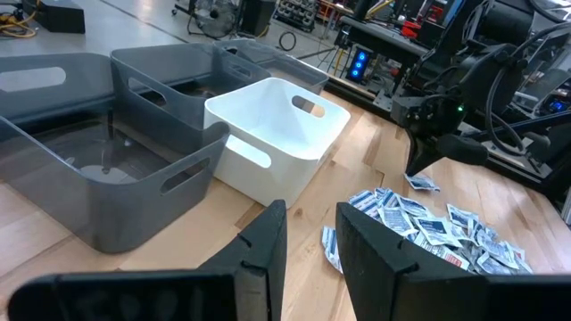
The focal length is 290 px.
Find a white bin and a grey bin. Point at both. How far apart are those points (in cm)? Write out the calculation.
White bin: at (282, 138), depth ≈ 47.9 cm
Grey bin: at (105, 160), depth ≈ 33.5 cm
Offset in the image plane ≈ 20.7 cm
Depth offset = 47.9 − 33.5 = 14.4 cm
Total distance = √(offset in the image plane² + depth offset²) = √(20.7² + 14.4²) = 25.2 cm
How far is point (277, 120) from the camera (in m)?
0.476
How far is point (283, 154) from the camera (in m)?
0.288
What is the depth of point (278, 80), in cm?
44.5
